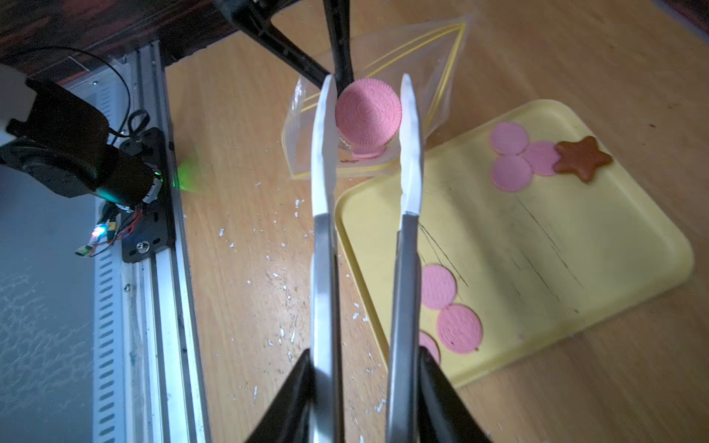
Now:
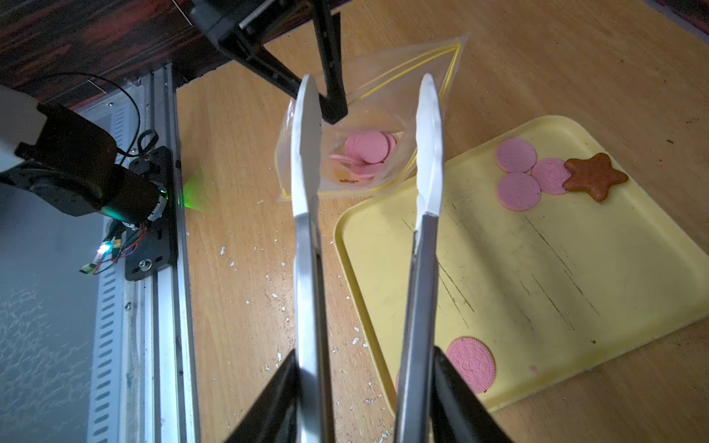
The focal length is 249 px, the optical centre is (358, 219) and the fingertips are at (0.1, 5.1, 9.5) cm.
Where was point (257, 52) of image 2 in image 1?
[268, 27]
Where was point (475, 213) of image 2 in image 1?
[470, 194]
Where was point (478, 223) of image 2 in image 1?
[472, 204]
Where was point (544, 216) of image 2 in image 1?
[534, 197]
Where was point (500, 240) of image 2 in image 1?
[493, 220]
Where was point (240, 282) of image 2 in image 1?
[240, 262]
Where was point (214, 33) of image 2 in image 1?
[228, 6]
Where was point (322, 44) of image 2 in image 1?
[332, 20]
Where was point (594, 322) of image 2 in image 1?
[577, 294]
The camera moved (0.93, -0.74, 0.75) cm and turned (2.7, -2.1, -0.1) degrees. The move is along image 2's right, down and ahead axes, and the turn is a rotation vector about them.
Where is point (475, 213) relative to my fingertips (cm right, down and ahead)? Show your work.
Match in image 1: (470, 194)
Lens distortion: small
Corrected for the turn = (470, 194) rotated by (-2.7, 2.1, 0.1) degrees = (481, 206)
Disparity in y = 206 - 213 = -7 px, too small to triangulate
Estimated depth ≈ 27.7 cm
Right of the camera = (x - centre x) * depth / focal length = (475 - 358) * 27.7 / 249 = 13.0 cm
Down from the camera = (y - centre y) * depth / focal length = (213 - 219) * 27.7 / 249 = -0.7 cm
Offset = (right, down, depth) - fingertips = (13.0, -0.7, 27.7) - (0.1, 5.1, 9.5) = (12.9, -5.8, 18.2) cm
Between the fingers? no
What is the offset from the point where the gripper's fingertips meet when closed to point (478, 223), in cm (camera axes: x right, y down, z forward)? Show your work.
Match in image 1: (472, 204)
Lens distortion: small
Corrected for the turn = (472, 204) rotated by (-2.7, 2.1, 0.1) degrees = (483, 216)
Disparity in y = 216 - 223 = -7 px, too small to triangulate
Estimated depth ≈ 27.3 cm
Right of the camera = (x - centre x) * depth / focal length = (478 - 358) * 27.3 / 249 = 13.2 cm
Down from the camera = (y - centre y) * depth / focal length = (223 - 219) * 27.3 / 249 = 0.4 cm
Offset = (right, down, depth) - fingertips = (13.2, 0.4, 27.3) - (0.1, 5.1, 9.5) = (13.1, -4.7, 17.8) cm
Between the fingers? no
